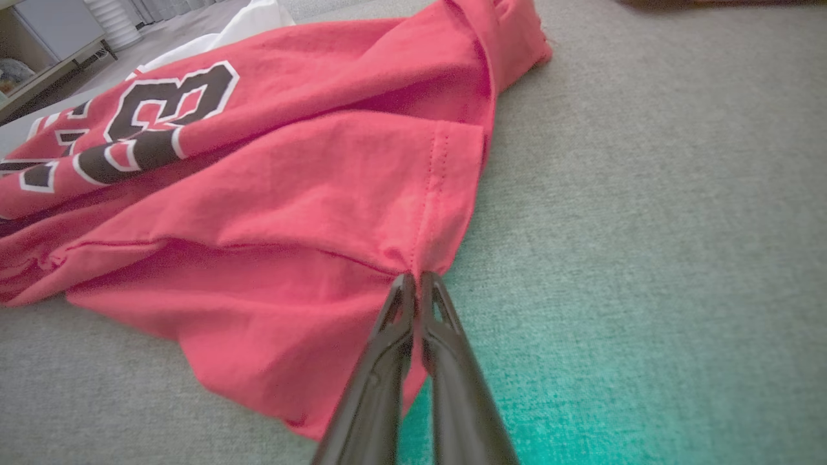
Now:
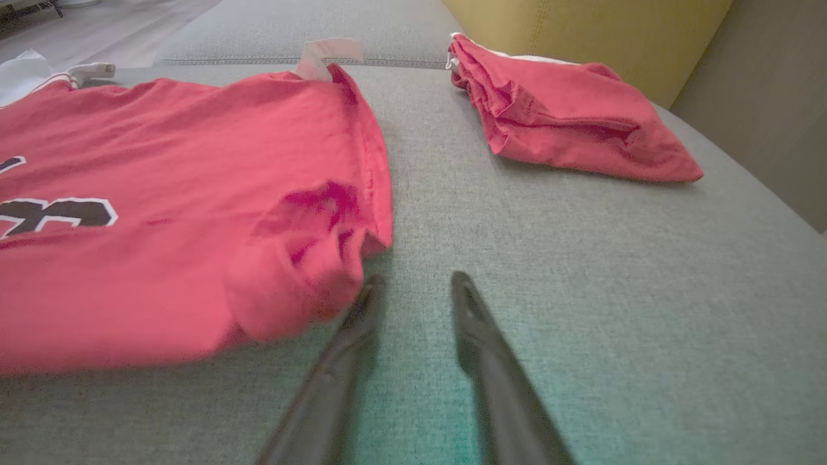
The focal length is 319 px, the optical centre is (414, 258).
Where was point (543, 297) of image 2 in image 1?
[744, 100]
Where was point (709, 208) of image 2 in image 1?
out of view
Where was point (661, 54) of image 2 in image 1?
out of view
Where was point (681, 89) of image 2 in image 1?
out of view
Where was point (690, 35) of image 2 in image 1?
out of view
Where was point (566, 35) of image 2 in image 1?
out of view
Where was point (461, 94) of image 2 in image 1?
out of view
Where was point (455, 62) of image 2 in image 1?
out of view
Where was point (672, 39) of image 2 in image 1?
out of view
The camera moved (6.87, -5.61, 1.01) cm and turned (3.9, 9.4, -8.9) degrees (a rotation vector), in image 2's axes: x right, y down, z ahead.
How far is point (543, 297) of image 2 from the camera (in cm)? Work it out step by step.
In image 1: (744, 100)
Lens distortion: too large to triangulate
Estimated depth: about 14.7 cm
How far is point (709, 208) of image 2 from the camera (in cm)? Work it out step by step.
In image 1: out of view, so can't triangulate
Estimated depth: about 20.2 cm
